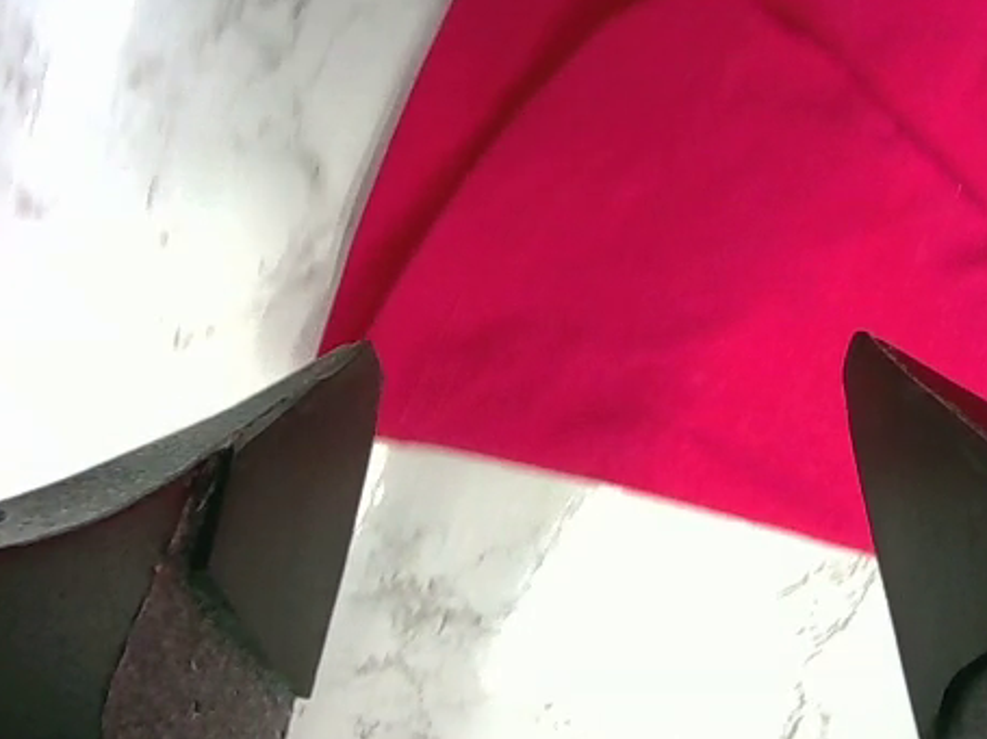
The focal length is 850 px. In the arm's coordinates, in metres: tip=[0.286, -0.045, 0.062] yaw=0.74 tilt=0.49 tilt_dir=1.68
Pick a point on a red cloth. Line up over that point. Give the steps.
Red cloth: pixel (892, 35)
Spot straight below the gripper: (540, 236)
Offset right in the image ≈ 0.085 m
Offset up in the image ≈ 0.041 m
Image right, in the arm's axes = (cos(yaw), sin(yaw)) = (cos(0.74), sin(0.74)) = (0.738, 0.674)
Image up, in the arm's axes = (-sin(yaw), cos(yaw)) = (-0.674, 0.738)
Move = offset right × image right + offset up × image up = 0.085 × (0.738, 0.674) + 0.041 × (-0.674, 0.738) = (0.035, 0.088) m
New position = tip + move = (0.286, -0.045) + (0.035, 0.088) = (0.321, 0.043) m
Distance to move = √(0.035² + 0.088²) = 0.095 m
Already lined up (within 0.02 m)? 0.095 ≥ 0.02, so no
